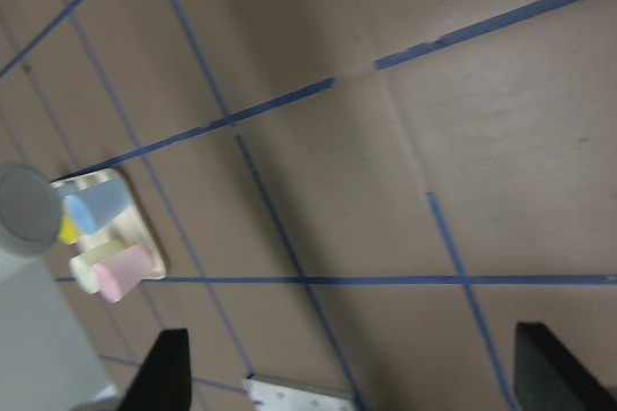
Operator: What length does the cup seen at (119,271) have? In m, please. No need to be exact. Digits only.
Robot: 0.10
Operator: Would a 0.045 m slot accommodate the cup seen at (119,271) widthwise?
Robot: No
Operator: Give me the range from the camera to the cup seen at (119,271). In m, please. No need to be exact. Digits only.
Robot: 0.91
